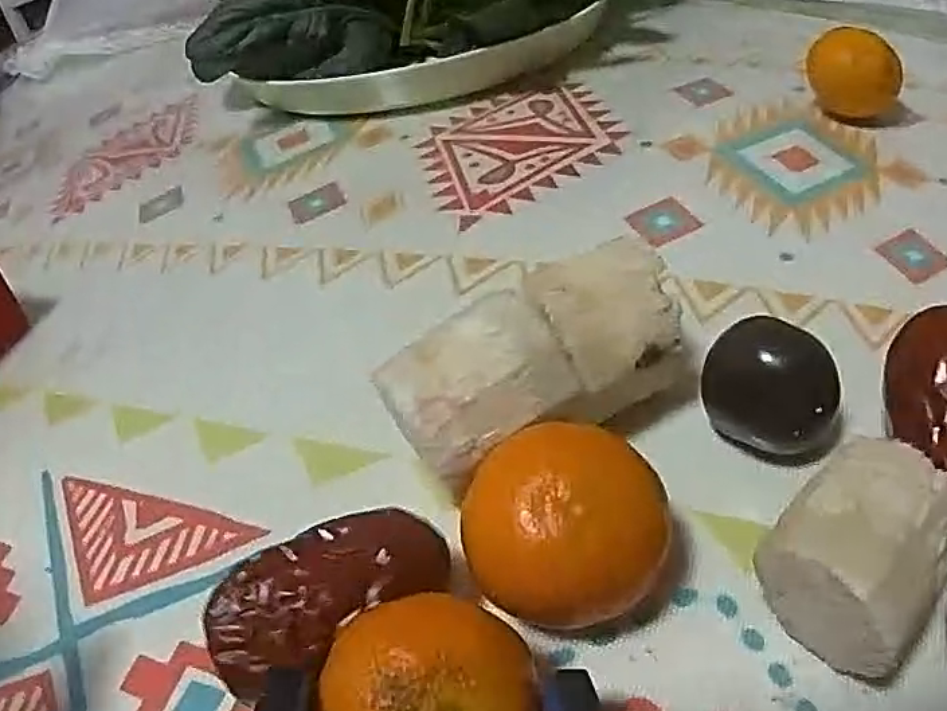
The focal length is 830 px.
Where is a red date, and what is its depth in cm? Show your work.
Pixel: (319, 600)
Edges: (210, 656), (435, 529)
Apparent span = sqrt((435 - 210)^2 + (656 - 529)^2) = 258 px
Real span: about 4.3 cm
Distance = focal length * real span / apparent span = 830 * 4.3 / 258 = 13.8 cm
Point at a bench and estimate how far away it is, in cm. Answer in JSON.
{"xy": [703, 196], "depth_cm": 21.9}
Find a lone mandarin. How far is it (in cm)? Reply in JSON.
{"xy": [854, 70], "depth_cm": 21.4}
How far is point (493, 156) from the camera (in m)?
0.256
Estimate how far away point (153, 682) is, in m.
0.157
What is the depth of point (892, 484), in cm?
11.5
